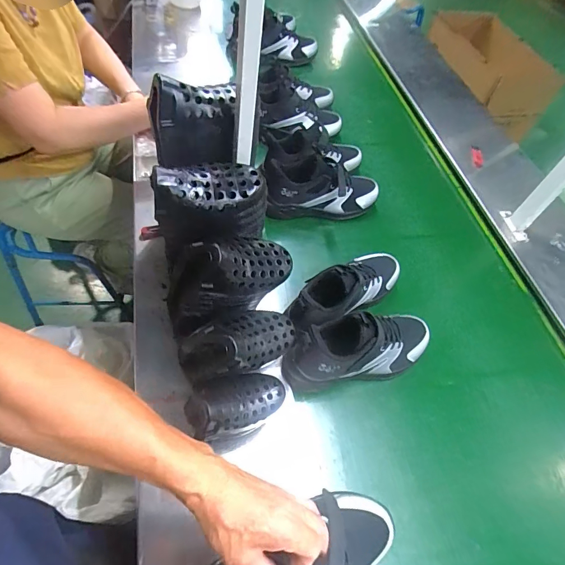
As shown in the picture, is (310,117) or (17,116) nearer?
(17,116)

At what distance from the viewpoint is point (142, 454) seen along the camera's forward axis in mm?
325

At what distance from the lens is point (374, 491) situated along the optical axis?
1.890ft

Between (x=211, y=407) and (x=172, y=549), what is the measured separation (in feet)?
0.929

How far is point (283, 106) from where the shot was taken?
3.165ft

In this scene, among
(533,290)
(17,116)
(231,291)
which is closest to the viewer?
(231,291)

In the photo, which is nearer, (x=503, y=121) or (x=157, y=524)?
(x=157, y=524)

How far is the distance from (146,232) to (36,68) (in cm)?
37.5

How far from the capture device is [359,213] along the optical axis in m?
0.870

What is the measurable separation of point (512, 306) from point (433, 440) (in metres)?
0.363

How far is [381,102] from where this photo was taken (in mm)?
1100

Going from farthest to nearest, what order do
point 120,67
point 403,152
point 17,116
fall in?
point 403,152, point 120,67, point 17,116

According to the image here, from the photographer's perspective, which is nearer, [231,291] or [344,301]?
[231,291]

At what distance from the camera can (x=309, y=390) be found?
24.35 inches

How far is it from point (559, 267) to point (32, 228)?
1.231 m

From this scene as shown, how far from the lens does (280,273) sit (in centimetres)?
51.6

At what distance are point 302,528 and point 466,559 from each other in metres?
0.340

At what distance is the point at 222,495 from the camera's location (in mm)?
338

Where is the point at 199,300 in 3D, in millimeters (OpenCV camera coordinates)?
(-108, 24, 507)

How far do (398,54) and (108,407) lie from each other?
1571 millimetres

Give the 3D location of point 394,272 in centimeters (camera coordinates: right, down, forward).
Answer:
(21.6, -1.9, 75.0)

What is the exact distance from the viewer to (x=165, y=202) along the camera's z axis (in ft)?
1.569

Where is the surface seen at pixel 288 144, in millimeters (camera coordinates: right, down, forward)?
(14, -299, 844)
